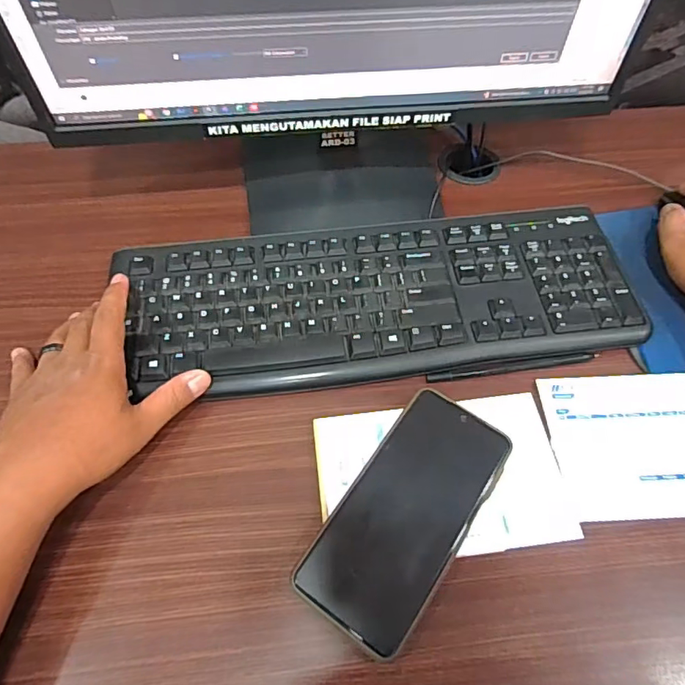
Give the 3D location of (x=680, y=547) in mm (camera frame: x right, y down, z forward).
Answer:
(224, 136, 333)

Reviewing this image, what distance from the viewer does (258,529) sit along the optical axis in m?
0.338

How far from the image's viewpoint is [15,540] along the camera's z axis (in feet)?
0.918

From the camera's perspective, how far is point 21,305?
44.5 cm

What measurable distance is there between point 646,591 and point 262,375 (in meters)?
0.295

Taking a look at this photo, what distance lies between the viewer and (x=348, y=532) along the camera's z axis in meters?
0.324

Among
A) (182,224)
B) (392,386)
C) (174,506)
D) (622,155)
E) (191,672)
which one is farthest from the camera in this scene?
(622,155)

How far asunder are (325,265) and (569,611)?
305mm

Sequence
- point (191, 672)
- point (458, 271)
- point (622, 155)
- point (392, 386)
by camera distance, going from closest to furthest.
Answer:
point (191, 672) < point (392, 386) < point (458, 271) < point (622, 155)

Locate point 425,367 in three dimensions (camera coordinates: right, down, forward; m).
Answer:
(0.064, 0.020, 0.386)

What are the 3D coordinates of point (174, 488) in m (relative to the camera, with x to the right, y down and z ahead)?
(-0.118, 0.103, 0.353)

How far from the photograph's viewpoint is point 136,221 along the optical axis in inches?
19.64

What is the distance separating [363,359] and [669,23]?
0.506m

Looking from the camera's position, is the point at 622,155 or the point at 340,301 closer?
the point at 340,301

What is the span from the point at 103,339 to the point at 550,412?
333mm

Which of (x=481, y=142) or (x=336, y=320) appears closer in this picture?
(x=336, y=320)

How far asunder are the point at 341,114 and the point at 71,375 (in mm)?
304

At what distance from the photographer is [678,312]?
0.426 metres

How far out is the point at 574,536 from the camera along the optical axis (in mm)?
331

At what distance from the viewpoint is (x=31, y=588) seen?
0.318 meters

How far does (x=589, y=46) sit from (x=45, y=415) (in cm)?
49.8

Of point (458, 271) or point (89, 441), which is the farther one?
point (458, 271)

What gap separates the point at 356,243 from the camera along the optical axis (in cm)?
44.6
